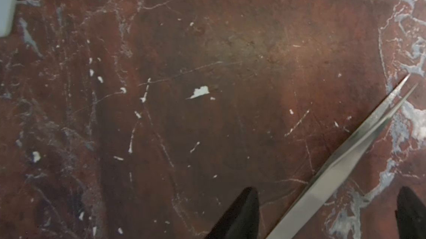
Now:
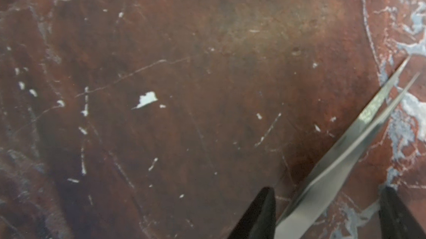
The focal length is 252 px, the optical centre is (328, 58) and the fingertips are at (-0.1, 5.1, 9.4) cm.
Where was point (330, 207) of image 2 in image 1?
[340, 190]
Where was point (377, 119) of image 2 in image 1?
[383, 119]
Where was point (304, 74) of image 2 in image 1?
[331, 81]
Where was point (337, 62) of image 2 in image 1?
[356, 74]
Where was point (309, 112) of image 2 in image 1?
[331, 110]
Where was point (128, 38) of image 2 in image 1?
[194, 42]
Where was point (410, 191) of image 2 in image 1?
[404, 178]
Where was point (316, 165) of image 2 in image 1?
[333, 154]
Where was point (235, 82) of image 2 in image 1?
[275, 83]
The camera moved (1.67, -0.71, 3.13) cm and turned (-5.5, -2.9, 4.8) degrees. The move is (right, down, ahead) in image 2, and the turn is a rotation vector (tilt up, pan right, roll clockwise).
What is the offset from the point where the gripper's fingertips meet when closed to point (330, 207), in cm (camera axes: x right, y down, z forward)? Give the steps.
Same point in image 1: (340, 190)
Lens distortion: small
With the camera's turn undone = (340, 190) rotated by (5.5, 2.9, -4.8) degrees = (362, 159)
Shift in y = 159 - 207 = -48 px
Pixels from centre = 159 - 58 = 101 px
Depth = (focal length * move down - pixels from centre * move ahead) / shift = (252 * (-0.71) - 101 * 3.13) / (-48) = (-178.92 - 316.13) / (-48) = -495.05 / (-48) = 10.3 cm
Right of the camera ~ 0.1 cm
Down from the camera ~ 5.7 cm
From the fingertips = (right, down, depth) - fingertips = (0.1, 5.7, 10.3) - (-0.1, 5.1, 9.4) = (0.2, 0.6, 0.9) cm
Between the fingers? maybe
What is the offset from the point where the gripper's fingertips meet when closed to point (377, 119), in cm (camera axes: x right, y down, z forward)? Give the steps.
Same point in image 1: (383, 119)
Lens distortion: small
With the camera's turn undone = (383, 119) rotated by (5.5, 2.9, -4.8) degrees = (399, 89)
Shift in y = 89 - 119 = -30 px
Pixels from centre = 89 - 58 = 31 px
Depth = (focal length * move down - pixels from centre * move ahead) / shift = (252 * (-0.71) - 31 * 3.13) / (-30) = (-178.92 - 97.03) / (-30) = -275.95 / (-30) = 9.2 cm
Right of the camera = (x - centre x) * depth / focal length = (377 - 328) * 9.2 / 252 = 1.8 cm
Down from the camera = (y - centre y) * depth / focal length = (119 - 58) * 9.2 / 252 = 2.2 cm
From the fingertips = (right, down, depth) - fingertips = (1.8, 2.2, 9.2) - (-0.1, 5.1, 9.4) = (1.9, -2.9, -0.2) cm
Between the fingers? no
